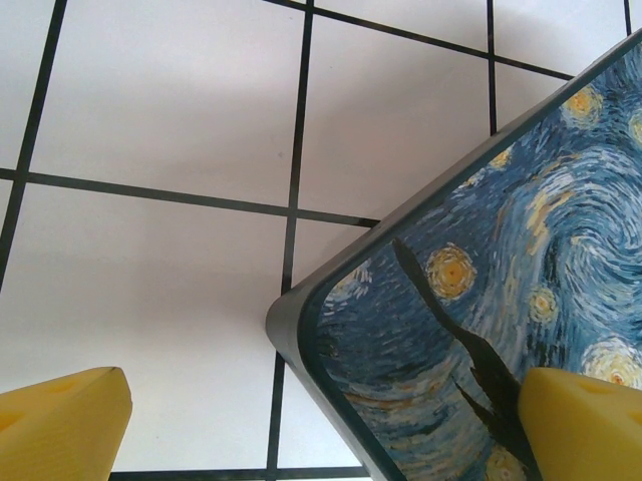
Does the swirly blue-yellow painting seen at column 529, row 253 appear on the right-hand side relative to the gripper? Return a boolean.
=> True
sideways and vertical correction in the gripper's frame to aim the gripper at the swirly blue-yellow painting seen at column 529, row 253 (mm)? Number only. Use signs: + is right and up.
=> (52, 25)
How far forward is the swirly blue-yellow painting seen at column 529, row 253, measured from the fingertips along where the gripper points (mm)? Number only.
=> 20
